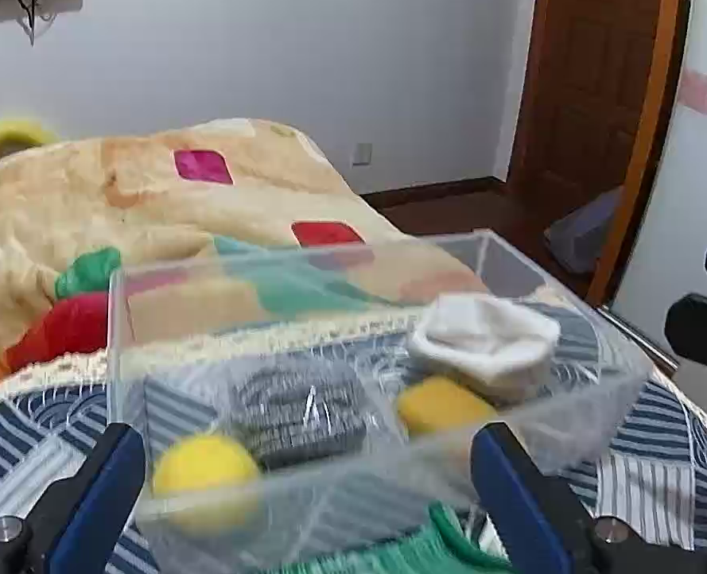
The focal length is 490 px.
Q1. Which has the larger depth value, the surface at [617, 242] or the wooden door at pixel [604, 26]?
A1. I'd go with the wooden door at pixel [604, 26].

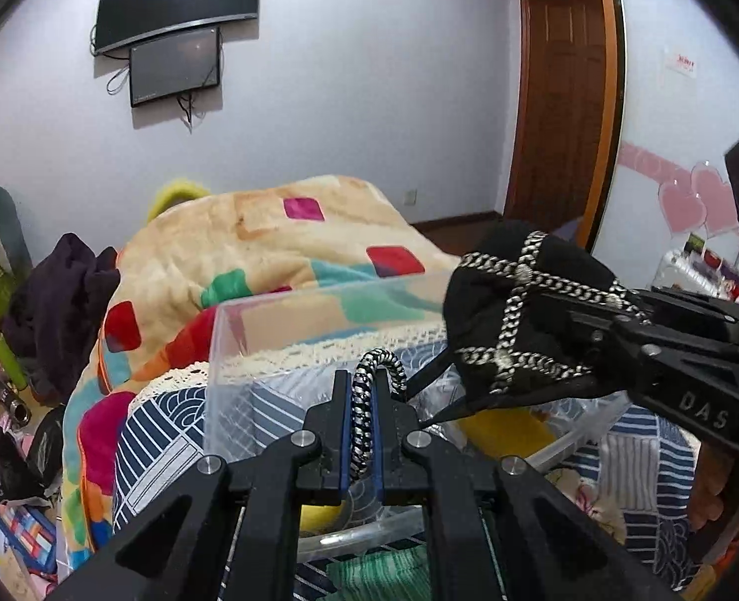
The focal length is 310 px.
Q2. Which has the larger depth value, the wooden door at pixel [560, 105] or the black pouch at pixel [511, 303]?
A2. I'd go with the wooden door.

